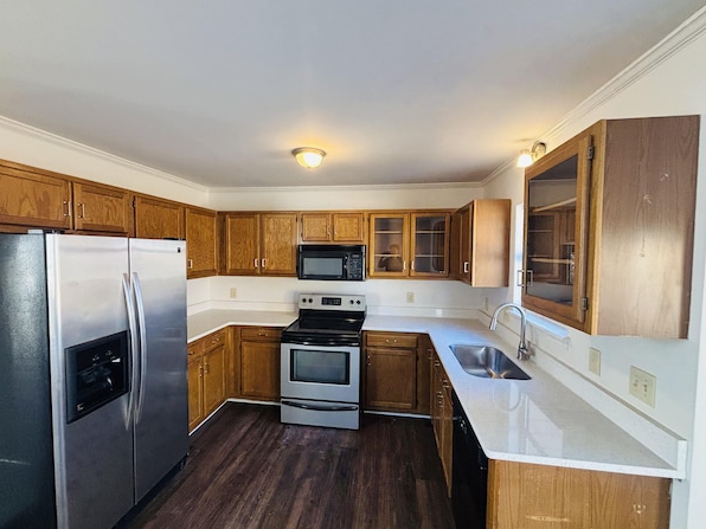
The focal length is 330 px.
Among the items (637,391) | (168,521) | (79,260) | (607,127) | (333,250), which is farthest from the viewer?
(333,250)

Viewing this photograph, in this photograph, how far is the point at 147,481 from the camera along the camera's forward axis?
2.03 m

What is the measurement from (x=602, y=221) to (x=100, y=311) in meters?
2.28

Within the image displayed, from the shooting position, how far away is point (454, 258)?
3.35 m

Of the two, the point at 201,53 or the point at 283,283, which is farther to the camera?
the point at 283,283

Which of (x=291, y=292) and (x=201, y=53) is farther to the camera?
(x=291, y=292)

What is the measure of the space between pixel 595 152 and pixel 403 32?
0.77m

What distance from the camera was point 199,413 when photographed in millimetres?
2930

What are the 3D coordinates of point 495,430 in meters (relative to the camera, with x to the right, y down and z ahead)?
(0.60, 0.70, 1.40)

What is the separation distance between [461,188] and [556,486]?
297cm

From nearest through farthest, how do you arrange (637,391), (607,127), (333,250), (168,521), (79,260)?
(607,127)
(637,391)
(79,260)
(168,521)
(333,250)

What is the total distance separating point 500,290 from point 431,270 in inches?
28.9

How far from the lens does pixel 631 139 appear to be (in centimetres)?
111

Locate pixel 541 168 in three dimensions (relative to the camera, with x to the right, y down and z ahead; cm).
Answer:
(85, -43, 153)

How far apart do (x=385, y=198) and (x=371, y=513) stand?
288 centimetres

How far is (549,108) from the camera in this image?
5.78ft

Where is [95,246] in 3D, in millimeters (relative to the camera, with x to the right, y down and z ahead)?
(-1341, -92, 1699)

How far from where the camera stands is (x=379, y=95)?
1.60 metres

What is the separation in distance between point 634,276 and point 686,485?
0.73m

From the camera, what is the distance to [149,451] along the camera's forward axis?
6.75ft

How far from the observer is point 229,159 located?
2.70 meters

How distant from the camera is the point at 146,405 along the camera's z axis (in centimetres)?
204
